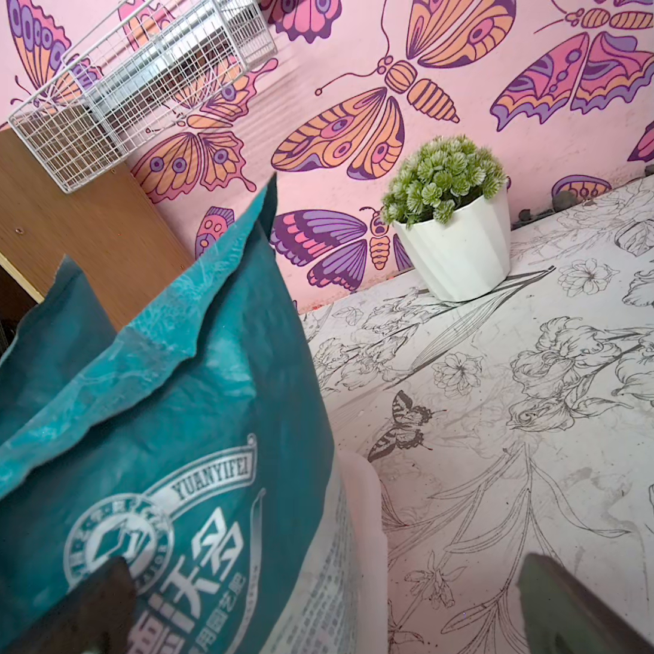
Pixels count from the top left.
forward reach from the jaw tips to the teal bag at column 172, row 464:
1.3 cm
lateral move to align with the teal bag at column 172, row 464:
Left: 3.8 cm
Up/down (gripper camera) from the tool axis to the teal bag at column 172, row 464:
Up
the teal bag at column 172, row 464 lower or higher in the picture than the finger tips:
Higher
